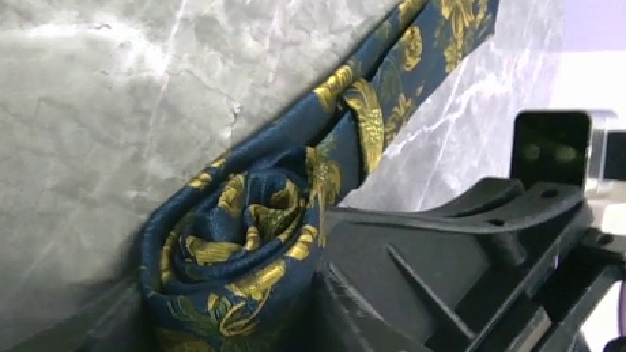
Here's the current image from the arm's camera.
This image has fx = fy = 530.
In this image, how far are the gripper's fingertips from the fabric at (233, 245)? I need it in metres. 0.016
